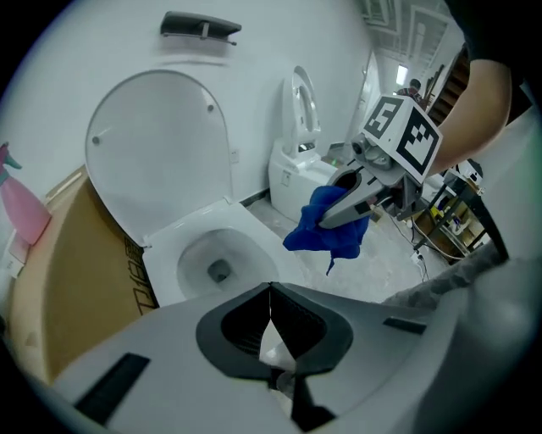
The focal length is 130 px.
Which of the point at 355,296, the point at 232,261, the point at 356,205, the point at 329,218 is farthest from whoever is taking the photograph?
the point at 355,296

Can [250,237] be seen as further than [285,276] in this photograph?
Yes

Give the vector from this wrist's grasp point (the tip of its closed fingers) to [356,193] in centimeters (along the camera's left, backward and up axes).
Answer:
(-10.1, -3.4, 8.5)

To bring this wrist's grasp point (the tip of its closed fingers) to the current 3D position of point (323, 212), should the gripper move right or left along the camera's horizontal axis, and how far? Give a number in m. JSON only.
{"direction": "right", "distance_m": 0.071}

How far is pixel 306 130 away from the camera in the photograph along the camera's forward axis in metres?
0.67

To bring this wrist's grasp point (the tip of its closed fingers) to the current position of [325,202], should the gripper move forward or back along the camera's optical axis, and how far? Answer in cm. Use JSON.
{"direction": "forward", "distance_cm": 8.0}

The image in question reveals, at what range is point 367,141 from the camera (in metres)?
0.12

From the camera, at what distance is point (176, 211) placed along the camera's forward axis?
0.33 meters

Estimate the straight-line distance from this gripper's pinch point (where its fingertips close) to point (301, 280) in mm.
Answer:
242

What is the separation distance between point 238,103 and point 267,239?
0.68 metres

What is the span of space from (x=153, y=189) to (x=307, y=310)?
39.2 cm

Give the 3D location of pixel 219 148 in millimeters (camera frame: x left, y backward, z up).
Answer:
(147, -332, 202)

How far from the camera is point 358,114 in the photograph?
6.533 feet

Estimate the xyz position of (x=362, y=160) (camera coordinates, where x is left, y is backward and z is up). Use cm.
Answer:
(-13.0, -15.0, 8.2)

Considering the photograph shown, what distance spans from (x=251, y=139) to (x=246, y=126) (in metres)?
0.09

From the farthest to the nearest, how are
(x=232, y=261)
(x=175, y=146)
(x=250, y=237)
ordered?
(x=232, y=261) → (x=250, y=237) → (x=175, y=146)

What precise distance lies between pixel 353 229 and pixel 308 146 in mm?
849

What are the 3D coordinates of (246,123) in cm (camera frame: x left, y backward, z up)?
(13.8, -62.2, 53.7)

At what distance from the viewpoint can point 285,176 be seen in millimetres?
807

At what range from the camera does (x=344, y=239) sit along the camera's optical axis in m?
0.17

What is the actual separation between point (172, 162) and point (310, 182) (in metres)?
0.68

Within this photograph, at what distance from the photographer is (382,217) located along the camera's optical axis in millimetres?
1219

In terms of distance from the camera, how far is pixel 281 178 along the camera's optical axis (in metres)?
0.84

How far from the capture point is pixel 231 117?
0.54 m

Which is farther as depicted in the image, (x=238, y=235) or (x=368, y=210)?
(x=238, y=235)

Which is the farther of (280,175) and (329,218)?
(280,175)

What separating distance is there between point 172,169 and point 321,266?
2.910ft
